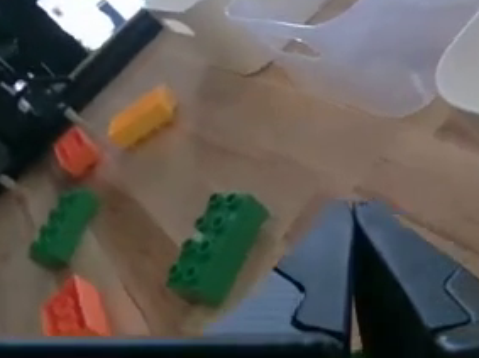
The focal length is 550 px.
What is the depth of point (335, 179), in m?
0.32
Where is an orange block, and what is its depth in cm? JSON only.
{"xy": [75, 314], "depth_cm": 33.7}
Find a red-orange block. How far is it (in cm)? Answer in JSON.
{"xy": [75, 146], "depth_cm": 54.7}
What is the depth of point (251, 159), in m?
0.38
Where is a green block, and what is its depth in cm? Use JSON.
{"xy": [214, 254], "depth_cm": 30.3}
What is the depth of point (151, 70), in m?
0.64
